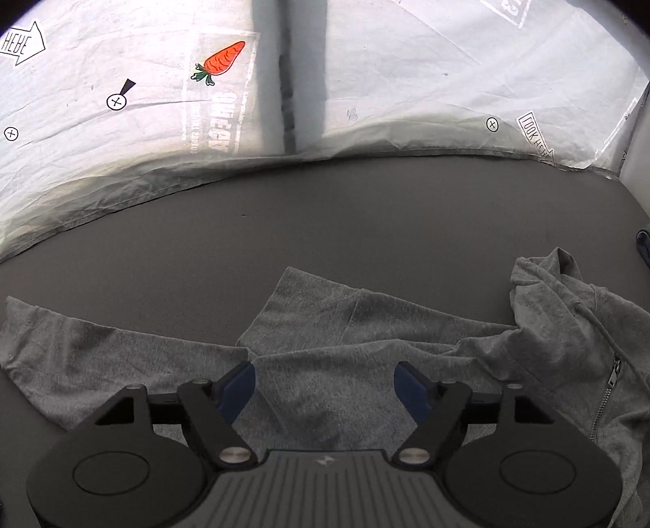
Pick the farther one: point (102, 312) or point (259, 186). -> Point (259, 186)
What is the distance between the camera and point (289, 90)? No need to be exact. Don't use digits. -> Three hundred six millimetres
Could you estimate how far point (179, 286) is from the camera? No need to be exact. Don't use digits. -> Two hundred eighty-five millimetres
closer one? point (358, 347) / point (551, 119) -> Point (358, 347)
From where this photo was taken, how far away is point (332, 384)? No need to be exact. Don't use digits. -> Two hundred seventeen millimetres
